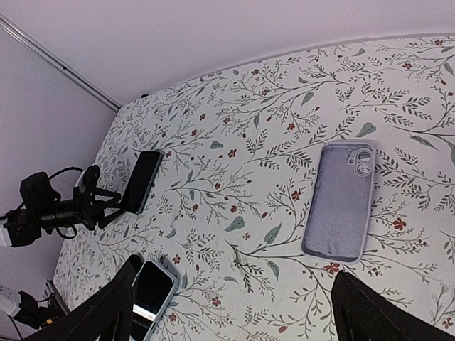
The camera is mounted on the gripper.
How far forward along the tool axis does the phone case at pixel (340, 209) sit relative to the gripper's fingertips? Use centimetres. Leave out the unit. 15.5
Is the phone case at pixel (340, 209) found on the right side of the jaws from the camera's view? yep
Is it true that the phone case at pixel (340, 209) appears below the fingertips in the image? nope
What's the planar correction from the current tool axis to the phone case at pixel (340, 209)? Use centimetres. right 13.1, down 6.8
